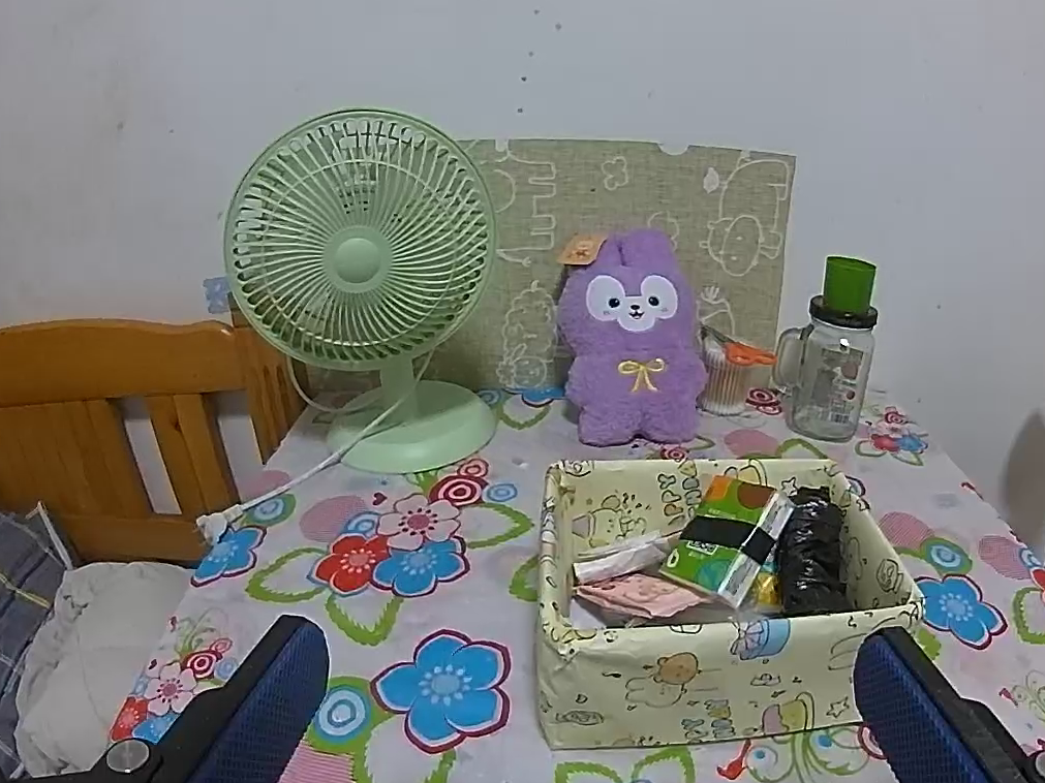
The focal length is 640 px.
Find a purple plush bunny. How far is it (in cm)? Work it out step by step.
Pixel: (633, 337)
Edges: (564, 346), (699, 331)
Size in pixels = √((699 − 564)² + (346 − 331)²) = 136 px
Real size ≈ 13.7 cm
Depth = focal length × real size ÷ size in pixels = 640 × 13.7 ÷ 136 = 64.5 cm
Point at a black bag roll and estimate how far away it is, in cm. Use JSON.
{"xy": [811, 550], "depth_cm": 35.6}
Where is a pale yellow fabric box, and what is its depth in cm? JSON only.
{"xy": [683, 672], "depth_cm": 28.2}
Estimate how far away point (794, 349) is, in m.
0.651
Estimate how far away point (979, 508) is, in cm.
53.0
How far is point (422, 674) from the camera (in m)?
0.369
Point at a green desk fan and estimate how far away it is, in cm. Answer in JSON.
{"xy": [364, 281], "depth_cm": 44.6}
